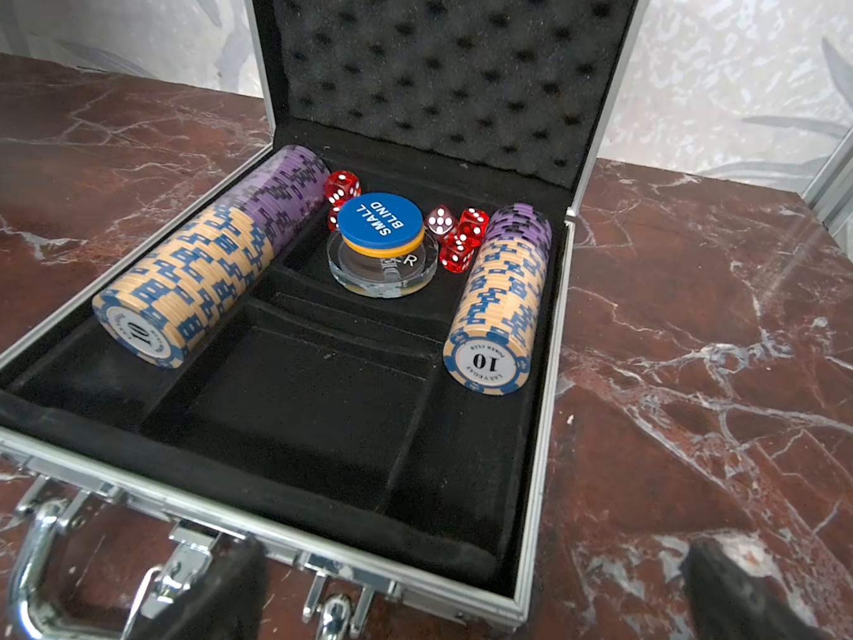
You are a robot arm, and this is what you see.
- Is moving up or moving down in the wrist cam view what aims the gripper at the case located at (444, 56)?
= up
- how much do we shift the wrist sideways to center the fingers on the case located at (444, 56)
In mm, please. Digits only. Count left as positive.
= 17
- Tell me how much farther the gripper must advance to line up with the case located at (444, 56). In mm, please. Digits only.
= 213
